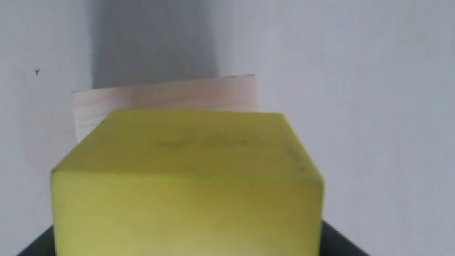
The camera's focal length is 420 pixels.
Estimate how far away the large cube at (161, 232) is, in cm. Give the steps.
Actual span ≈ 5.1 cm
Edges: (55, 232), (319, 232)
Apparent span = 319 − 55 = 264 px
Depth = focal length × actual span ÷ apparent span = 420 × 5.1 ÷ 264 = 8.1 cm
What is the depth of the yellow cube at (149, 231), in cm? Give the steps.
Actual span ≈ 5.1 cm
Edges: (55, 231), (320, 231)
Apparent span = 320 − 55 = 265 px
Depth = focal length × actual span ÷ apparent span = 420 × 5.1 ÷ 265 = 8.1 cm
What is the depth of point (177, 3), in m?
0.260
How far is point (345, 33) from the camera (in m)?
0.271
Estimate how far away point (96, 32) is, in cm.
25.6
